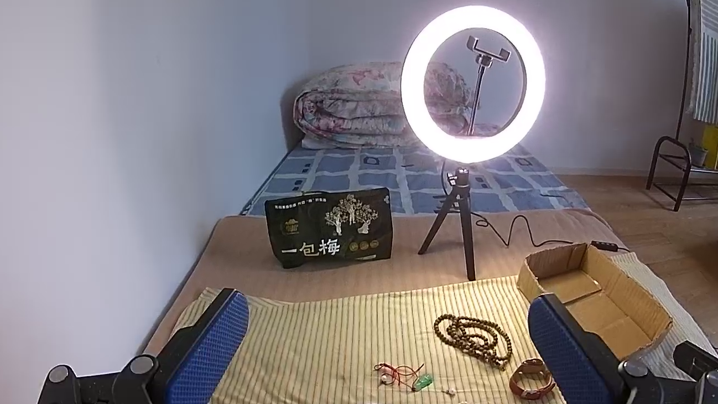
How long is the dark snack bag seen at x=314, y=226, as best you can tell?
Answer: about 233 mm
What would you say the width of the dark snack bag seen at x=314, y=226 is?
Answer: about 122 mm
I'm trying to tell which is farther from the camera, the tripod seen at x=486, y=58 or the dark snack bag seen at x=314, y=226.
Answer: the dark snack bag
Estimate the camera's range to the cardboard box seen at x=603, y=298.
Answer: about 512 mm
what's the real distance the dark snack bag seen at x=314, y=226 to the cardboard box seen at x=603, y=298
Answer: about 555 mm
